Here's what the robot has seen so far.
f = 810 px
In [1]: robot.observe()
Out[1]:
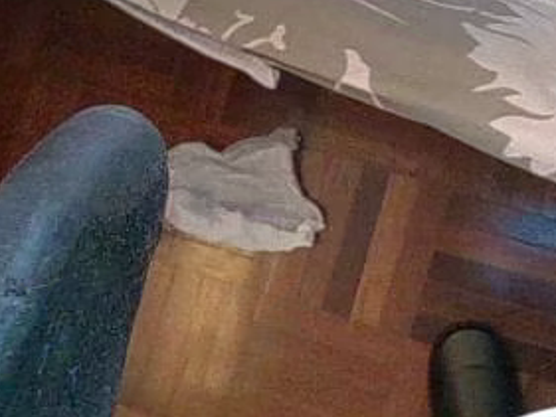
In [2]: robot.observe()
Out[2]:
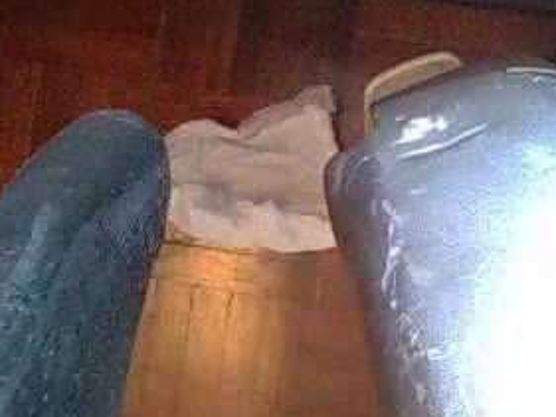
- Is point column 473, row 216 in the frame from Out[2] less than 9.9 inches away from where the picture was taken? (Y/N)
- Y
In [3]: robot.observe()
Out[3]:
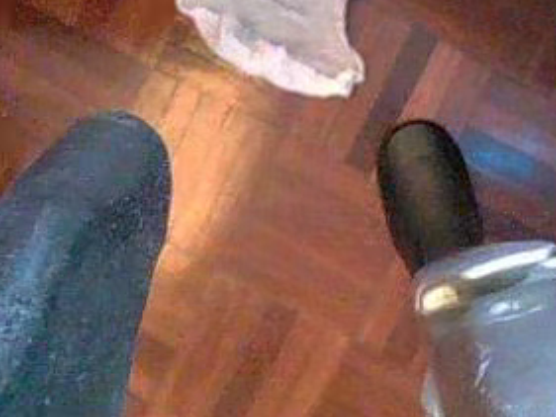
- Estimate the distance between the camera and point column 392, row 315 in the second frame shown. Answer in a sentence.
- I'd say 4.6 inches.
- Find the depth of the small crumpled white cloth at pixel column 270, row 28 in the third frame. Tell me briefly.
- Around 25.7 inches.
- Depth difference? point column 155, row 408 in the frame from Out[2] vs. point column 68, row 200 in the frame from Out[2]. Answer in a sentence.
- The gap is 20.9 inches.
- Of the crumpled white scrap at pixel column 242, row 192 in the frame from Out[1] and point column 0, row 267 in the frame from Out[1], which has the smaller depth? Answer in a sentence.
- Pretty sure it's point column 0, row 267 in the frame from Out[1].
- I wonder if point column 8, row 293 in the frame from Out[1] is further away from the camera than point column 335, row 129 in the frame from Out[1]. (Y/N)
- N
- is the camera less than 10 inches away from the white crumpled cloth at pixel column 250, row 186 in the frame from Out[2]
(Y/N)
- N
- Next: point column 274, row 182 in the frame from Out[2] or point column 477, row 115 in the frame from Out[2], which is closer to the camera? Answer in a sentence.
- I'd say point column 477, row 115 in the frame from Out[2].
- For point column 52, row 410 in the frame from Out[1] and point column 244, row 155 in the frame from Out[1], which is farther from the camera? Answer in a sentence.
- The farther one is point column 244, row 155 in the frame from Out[1].
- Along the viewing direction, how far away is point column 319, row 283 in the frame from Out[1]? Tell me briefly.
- Roughly 27.2 inches from the viewpoint.
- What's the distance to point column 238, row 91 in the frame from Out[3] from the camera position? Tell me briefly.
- 26.8 inches, roughly.
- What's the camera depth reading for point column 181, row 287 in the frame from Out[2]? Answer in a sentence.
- That's 23.1 inches.
